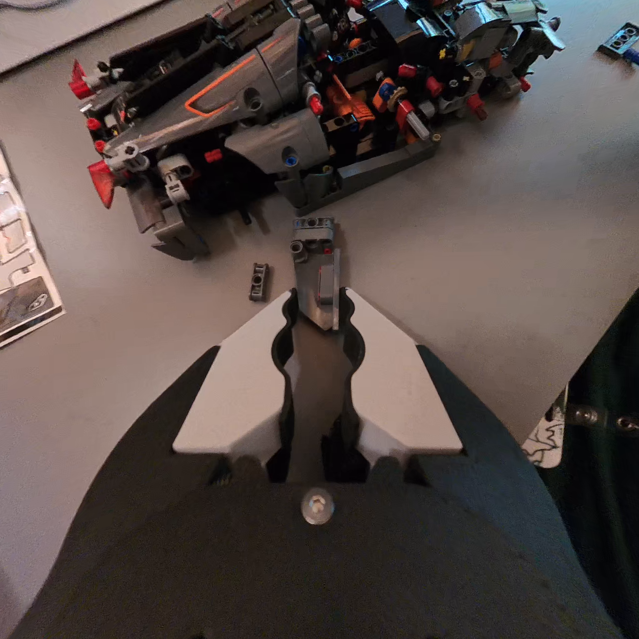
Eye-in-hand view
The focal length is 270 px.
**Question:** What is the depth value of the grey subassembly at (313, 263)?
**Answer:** About 15.5cm.

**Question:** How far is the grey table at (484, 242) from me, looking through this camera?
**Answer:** About 16.2cm.

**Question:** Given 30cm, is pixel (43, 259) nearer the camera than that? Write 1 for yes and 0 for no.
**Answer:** 1

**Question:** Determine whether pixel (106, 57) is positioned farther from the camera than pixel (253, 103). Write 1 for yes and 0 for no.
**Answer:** 1

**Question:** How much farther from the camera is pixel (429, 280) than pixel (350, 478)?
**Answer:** About 2.3cm.

